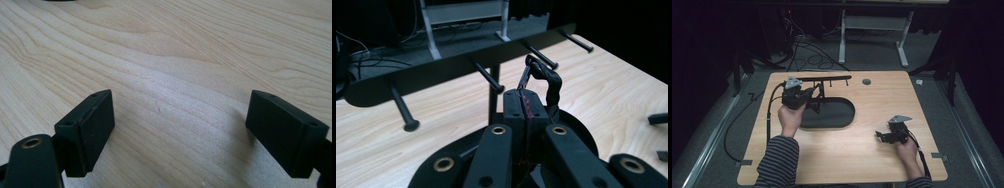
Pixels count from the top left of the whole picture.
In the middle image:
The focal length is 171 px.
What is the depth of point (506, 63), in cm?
46.1
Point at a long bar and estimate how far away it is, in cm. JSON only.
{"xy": [453, 65], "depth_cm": 13.7}
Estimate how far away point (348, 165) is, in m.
0.256
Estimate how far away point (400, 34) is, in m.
1.592
